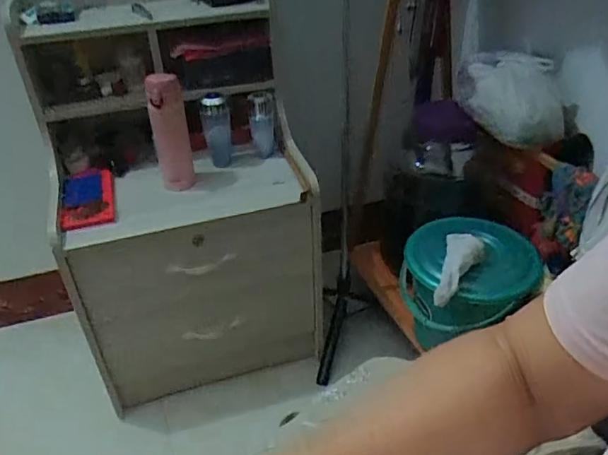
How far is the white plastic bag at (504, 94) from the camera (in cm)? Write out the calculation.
Endpoints: (456, 100), (561, 100)
Real size ≈ 20.8 cm
Size in pixels = 561 − 456 = 105 px
Focal length ≈ 540 px
Distance from the camera = focal length × real size ÷ size in pixels = 540 × 20.8 ÷ 105 = 107.0 cm
